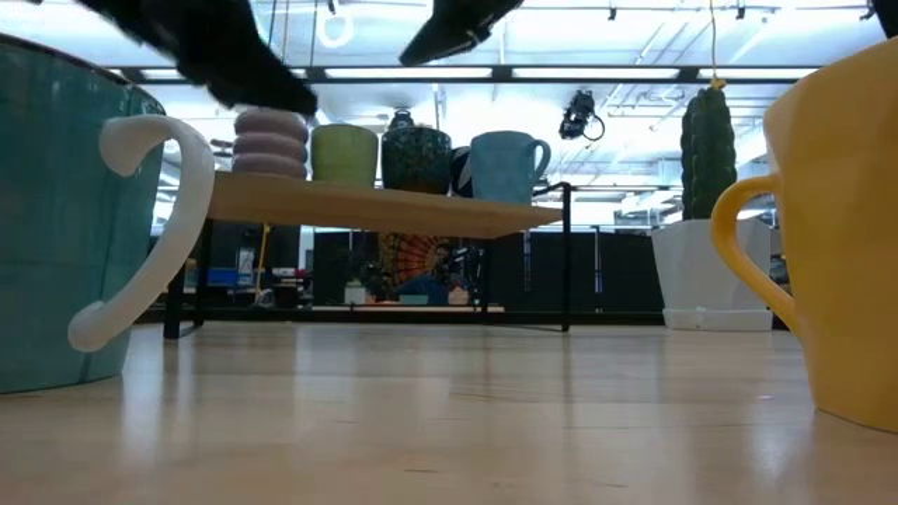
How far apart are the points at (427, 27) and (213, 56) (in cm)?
23.2
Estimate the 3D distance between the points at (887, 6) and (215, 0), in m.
0.565
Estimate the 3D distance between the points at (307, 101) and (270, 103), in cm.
4.9
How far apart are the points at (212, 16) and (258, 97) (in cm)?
8.1
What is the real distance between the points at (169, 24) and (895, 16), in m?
0.583
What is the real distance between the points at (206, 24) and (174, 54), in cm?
4.4
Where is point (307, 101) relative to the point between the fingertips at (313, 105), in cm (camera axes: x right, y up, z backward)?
0.1, -0.3, 1.9
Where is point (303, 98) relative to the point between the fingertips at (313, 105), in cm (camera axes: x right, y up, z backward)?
-0.1, -0.1, 2.1
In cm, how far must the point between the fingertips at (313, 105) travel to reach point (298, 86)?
2.6
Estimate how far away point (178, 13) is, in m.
0.263
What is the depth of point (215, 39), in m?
0.307
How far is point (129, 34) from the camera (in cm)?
34.5
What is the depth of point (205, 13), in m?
0.301
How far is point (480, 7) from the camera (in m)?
0.404
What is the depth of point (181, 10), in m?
0.263
